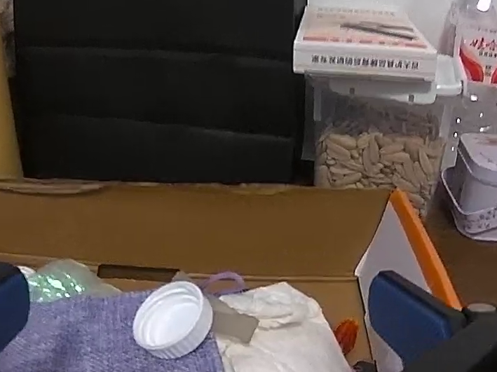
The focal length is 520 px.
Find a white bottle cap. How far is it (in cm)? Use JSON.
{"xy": [169, 322], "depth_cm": 17.9}
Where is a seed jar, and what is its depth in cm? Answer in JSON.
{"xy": [376, 143], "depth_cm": 37.3}
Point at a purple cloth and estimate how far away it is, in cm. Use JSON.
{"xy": [116, 354], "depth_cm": 18.2}
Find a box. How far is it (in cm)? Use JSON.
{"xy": [158, 214], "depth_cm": 31.6}
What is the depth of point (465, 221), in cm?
36.9
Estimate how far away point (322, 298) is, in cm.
31.3
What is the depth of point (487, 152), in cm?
37.5
